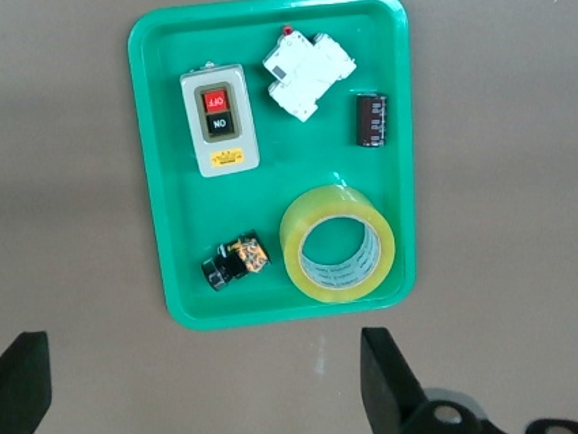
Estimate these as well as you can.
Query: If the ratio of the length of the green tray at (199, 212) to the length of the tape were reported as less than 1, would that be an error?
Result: Yes
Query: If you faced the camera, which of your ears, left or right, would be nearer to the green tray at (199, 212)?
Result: Right
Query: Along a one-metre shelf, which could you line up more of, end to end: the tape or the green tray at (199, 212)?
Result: The tape
